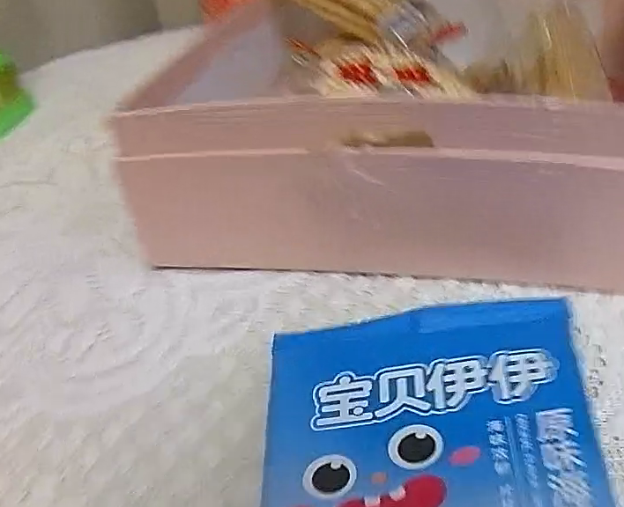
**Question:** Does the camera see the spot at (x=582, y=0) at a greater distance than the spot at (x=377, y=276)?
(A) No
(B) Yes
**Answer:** B

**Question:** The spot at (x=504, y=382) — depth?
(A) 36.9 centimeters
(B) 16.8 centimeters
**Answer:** B

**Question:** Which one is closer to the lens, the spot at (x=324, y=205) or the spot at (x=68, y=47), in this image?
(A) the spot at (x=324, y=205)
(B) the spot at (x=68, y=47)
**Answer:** A

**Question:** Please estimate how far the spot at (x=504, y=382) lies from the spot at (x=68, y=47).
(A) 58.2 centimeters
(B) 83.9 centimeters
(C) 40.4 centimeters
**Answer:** A

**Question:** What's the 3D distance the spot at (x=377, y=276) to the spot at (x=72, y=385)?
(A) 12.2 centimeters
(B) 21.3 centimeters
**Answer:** A

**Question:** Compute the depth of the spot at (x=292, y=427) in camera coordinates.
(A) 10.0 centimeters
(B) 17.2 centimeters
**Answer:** B

